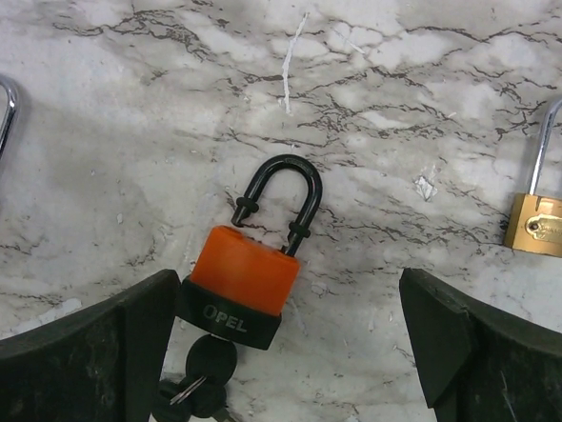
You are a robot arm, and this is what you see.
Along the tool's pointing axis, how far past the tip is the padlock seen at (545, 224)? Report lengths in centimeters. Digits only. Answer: 2.5
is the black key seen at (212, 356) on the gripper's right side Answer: No.
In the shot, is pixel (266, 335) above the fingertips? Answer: No.
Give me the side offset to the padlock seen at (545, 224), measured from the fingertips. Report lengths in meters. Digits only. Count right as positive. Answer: 0.114
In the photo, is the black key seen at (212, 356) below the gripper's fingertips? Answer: Yes.
